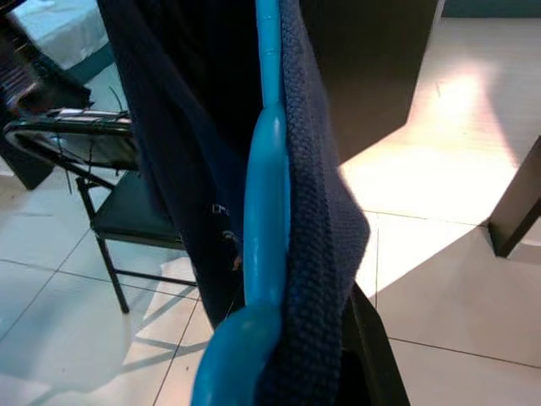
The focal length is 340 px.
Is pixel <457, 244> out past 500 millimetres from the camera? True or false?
True.

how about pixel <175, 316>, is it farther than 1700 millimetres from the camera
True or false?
False.

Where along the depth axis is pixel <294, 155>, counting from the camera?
Approx. 71 millimetres.

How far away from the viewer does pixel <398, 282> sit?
Approx. 1024 millimetres.

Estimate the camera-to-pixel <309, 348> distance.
Approx. 70 millimetres.

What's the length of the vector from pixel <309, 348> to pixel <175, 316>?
Approx. 1061 millimetres.

